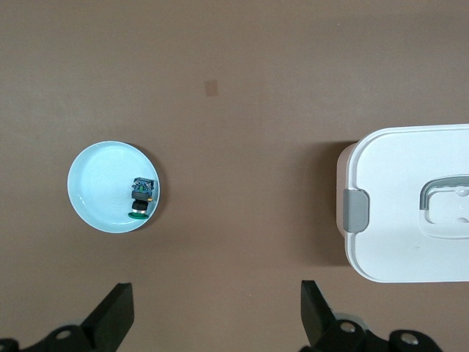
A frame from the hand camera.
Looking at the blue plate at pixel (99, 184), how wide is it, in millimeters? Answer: 185 mm
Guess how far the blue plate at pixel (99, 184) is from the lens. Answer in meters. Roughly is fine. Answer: It's about 0.58 m away.
